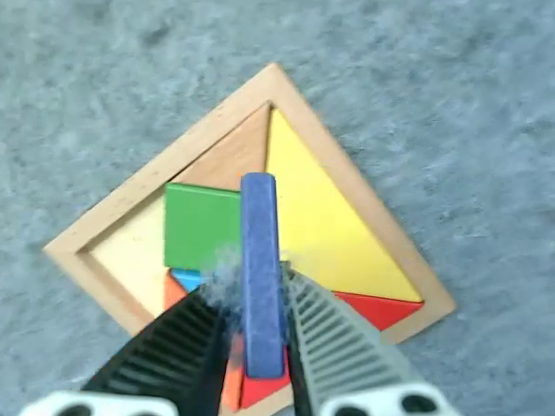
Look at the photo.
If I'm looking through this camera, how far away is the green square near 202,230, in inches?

6.4 in.

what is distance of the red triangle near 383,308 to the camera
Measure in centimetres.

17.4 cm.

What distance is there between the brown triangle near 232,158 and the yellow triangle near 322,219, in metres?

0.041 m.

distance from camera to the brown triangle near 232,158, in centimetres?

15.5 cm.

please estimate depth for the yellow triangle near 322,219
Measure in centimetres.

16.1 cm.

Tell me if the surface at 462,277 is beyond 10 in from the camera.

No.

